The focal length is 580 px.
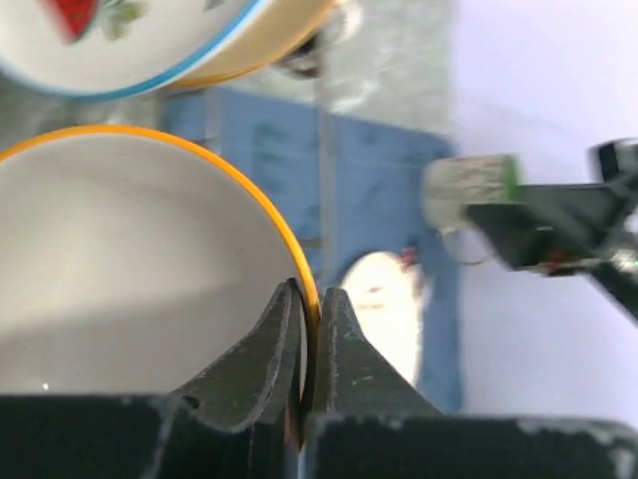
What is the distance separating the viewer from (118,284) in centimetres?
17.9

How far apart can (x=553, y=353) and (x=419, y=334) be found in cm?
23.8

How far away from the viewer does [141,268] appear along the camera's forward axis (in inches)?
7.02

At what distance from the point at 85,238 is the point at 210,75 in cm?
8.3

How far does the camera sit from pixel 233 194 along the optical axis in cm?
15.6

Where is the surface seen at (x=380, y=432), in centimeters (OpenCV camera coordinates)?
(0.3, 1.1, 3.3)

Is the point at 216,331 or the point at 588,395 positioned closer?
the point at 216,331

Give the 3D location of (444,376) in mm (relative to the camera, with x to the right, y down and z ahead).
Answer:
(183, 200, 833)

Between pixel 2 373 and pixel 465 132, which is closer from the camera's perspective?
pixel 2 373

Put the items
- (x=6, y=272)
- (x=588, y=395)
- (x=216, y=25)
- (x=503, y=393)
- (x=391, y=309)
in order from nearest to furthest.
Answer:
(x=6, y=272)
(x=216, y=25)
(x=391, y=309)
(x=588, y=395)
(x=503, y=393)

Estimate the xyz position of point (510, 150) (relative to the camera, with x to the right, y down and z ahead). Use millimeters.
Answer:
(295, -137, 871)

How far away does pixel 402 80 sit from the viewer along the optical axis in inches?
28.96

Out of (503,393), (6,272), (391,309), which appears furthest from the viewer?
(503,393)

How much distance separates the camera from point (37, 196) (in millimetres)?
163

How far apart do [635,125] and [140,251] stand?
0.790 metres

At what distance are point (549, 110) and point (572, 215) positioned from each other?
445mm

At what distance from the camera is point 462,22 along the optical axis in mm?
903

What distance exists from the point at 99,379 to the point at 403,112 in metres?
0.618

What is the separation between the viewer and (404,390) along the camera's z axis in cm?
8.2

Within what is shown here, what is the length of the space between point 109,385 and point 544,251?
44.4 centimetres

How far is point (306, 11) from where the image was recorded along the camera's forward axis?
20.8 cm

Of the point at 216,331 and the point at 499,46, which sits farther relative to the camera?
the point at 499,46

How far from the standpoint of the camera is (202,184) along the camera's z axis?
6.29 inches
